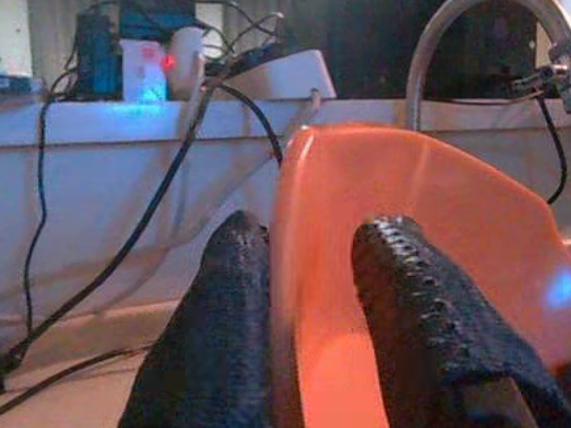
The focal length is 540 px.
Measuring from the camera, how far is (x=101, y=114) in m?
0.469

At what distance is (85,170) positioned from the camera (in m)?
0.486

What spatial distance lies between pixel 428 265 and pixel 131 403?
0.046 metres

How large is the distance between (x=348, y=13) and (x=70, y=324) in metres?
0.498

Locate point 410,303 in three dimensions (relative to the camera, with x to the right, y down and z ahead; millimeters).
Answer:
(17, 13, 73)

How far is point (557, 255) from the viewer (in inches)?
8.79

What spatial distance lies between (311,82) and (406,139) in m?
0.366

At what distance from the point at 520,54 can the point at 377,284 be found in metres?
0.731

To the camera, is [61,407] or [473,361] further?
[61,407]

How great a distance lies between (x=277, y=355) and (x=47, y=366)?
18.67 inches

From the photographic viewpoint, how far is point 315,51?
52.0 cm

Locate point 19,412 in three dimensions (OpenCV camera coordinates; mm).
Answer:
(-213, 159, 413)

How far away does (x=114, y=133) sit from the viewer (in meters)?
0.476

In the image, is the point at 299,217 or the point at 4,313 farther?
the point at 4,313

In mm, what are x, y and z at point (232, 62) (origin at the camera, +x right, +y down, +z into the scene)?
(-55, -159, 547)

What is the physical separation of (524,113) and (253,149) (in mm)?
361

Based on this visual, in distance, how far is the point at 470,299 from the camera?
0.235 feet

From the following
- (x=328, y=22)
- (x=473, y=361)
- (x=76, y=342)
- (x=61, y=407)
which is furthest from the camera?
(x=328, y=22)

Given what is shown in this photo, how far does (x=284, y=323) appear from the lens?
77 mm

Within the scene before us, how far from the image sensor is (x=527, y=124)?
2.227ft

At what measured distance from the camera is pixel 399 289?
77 mm

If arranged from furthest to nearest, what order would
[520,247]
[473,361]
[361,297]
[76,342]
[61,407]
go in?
1. [76,342]
2. [61,407]
3. [520,247]
4. [361,297]
5. [473,361]

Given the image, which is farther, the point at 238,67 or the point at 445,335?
the point at 238,67
